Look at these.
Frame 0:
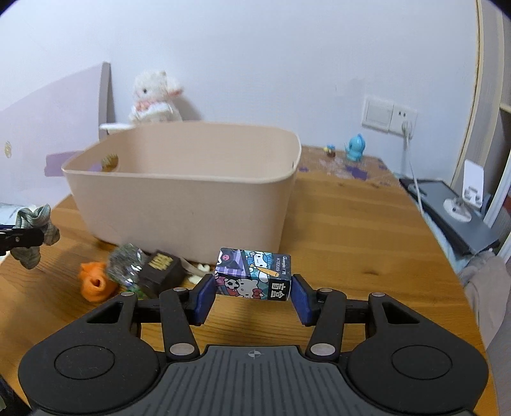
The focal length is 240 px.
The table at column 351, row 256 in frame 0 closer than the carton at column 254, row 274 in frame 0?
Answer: No.
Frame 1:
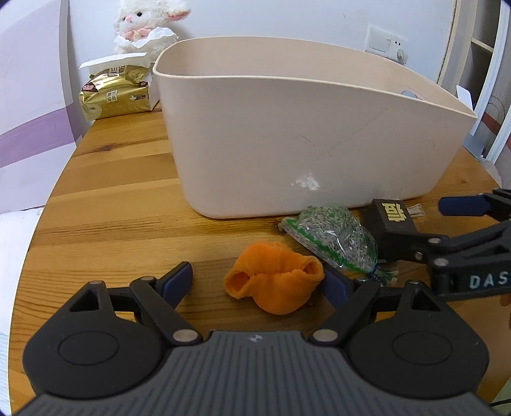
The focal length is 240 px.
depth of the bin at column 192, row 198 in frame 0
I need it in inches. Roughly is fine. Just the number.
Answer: 8
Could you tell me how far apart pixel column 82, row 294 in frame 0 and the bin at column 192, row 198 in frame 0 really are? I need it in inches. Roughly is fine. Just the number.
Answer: 7
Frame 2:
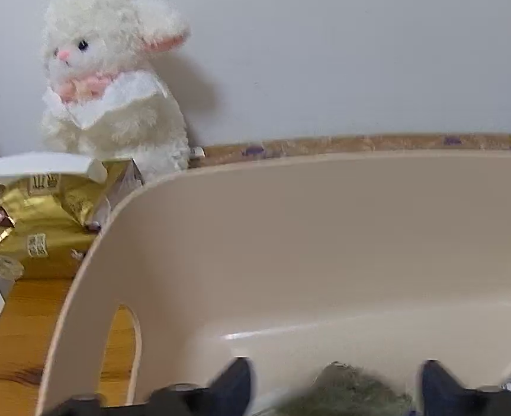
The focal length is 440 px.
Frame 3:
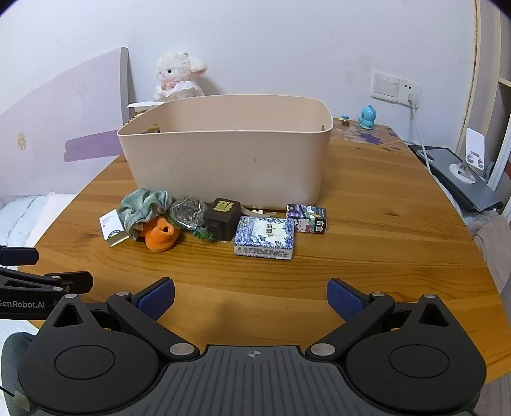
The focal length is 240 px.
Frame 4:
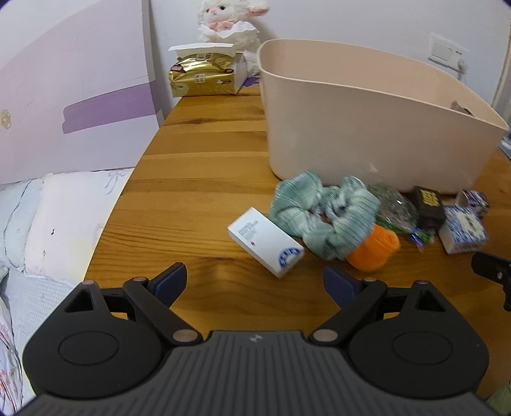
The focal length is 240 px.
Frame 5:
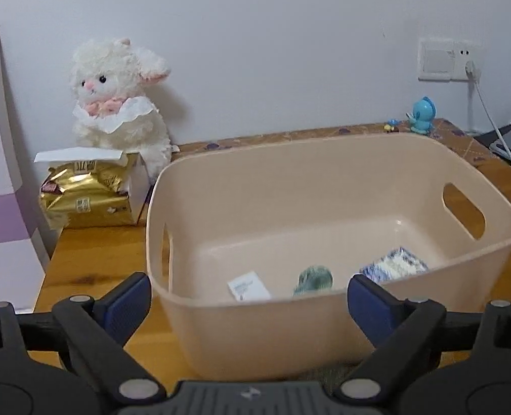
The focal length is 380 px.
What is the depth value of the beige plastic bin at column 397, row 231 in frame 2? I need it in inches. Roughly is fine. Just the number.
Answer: 10
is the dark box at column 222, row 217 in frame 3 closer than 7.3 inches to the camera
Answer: No.
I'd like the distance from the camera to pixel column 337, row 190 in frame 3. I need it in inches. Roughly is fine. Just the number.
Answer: 14
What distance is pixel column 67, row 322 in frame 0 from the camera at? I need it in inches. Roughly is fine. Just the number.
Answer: 7
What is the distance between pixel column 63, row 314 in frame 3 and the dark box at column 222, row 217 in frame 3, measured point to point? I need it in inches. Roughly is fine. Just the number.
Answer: 8
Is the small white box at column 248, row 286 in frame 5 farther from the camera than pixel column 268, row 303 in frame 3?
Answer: Yes.
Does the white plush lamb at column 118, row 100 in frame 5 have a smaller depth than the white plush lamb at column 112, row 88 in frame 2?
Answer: No.
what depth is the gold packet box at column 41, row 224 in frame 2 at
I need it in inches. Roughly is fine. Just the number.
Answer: 14
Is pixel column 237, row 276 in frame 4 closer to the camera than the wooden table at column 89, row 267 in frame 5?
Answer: Yes.
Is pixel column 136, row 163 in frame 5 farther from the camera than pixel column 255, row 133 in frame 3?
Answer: Yes.
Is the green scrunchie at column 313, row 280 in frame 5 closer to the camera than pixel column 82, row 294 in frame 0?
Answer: No.
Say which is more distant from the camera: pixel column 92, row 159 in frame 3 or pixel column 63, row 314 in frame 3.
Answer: pixel column 92, row 159 in frame 3
